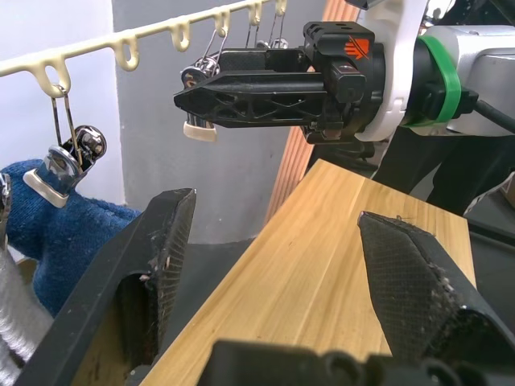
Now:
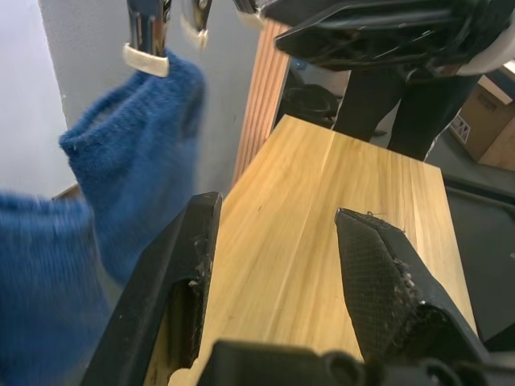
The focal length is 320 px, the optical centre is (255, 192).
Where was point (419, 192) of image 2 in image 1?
[442, 240]
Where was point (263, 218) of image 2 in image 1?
[293, 252]
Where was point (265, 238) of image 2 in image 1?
[294, 270]
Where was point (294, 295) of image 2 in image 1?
[315, 324]
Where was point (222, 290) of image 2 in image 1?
[252, 313]
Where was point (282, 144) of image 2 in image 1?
[315, 185]
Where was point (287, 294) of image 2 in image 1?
[310, 323]
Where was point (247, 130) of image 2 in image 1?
[283, 171]
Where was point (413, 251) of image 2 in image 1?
on the gripper
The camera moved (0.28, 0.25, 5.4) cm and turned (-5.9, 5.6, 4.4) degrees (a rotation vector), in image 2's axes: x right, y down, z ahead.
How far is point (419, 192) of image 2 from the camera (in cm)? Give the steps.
Match in image 1: (442, 240)
Lens distortion: small
Corrected for the turn = (442, 240) rotated by (5.9, -5.6, -4.4) degrees = (403, 193)
Parallax in x = 403 - 419 = -16 px
Pixels from centre = 403 - 255 = 148 px
Depth = (focal length · move right - pixels from centre · move ahead) / parallax = (320 · 0.28 - 148 · 5.4) / (-16) = (89.6 - 799.2) / (-16) = -709.6 / (-16) = 44.4 cm
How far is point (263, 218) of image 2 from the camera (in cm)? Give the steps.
Match in image 1: (293, 252)
Lens distortion: small
Corrected for the turn = (293, 252) rotated by (5.9, -5.6, -4.4) degrees = (264, 216)
Parallax in y = 216 - 218 = -2 px, too small to triangulate
Depth ≈ 41.6 cm
